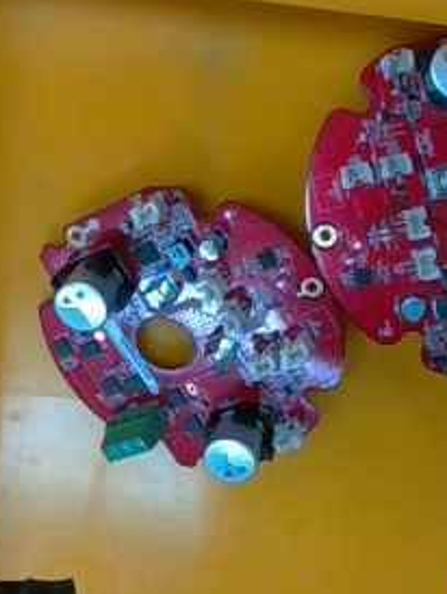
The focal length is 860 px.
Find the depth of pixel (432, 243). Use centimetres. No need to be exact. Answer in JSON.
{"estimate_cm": 23}
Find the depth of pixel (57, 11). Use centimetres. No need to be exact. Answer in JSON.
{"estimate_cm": 23}
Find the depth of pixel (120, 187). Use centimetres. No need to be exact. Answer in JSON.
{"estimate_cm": 25}
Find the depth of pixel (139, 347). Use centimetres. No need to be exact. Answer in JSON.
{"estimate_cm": 27}
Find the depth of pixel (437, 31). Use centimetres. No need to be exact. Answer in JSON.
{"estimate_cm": 22}
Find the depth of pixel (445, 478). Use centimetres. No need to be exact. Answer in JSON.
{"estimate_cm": 28}
